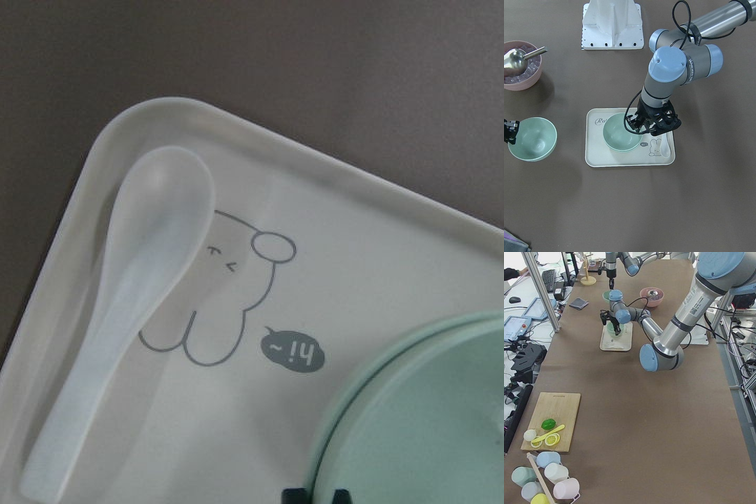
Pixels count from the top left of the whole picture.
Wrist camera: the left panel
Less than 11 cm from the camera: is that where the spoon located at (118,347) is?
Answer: nope
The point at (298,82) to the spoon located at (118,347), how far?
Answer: 13.1 cm
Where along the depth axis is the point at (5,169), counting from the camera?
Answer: 20.1 cm
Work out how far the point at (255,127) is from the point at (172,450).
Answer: 13.7 cm
